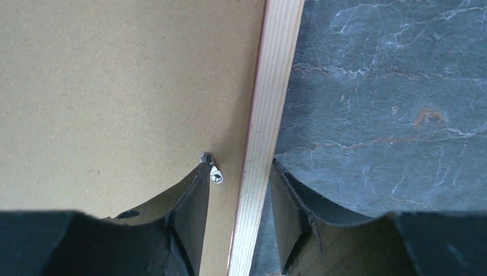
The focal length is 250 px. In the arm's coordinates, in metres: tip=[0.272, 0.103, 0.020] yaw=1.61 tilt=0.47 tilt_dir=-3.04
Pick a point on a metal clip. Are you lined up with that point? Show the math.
Metal clip: at (217, 175)
Where the gripper would land: (240, 157)
Gap right in the image ~ -0.016 m
Gap up in the image ~ -0.015 m
Image right, in the arm's axes = (cos(yaw), sin(yaw)) = (cos(1.61), sin(1.61)) = (-0.039, 0.999)
Image up, in the arm's axes = (-sin(yaw), cos(yaw)) = (-0.999, -0.039)
Move = gap right * image right + gap up * image up = -0.016 * (-0.039, 0.999) + (-0.015) * (-0.999, -0.039) = (0.016, -0.015) m
Target = tip + move = (0.272, 0.103) + (0.016, -0.015) = (0.288, 0.088) m
Length of the move = sqrt(0.016**2 + (-0.015)**2) = 0.022 m
Lined up (within 0.02 m)? 0.022 >= 0.02, so no
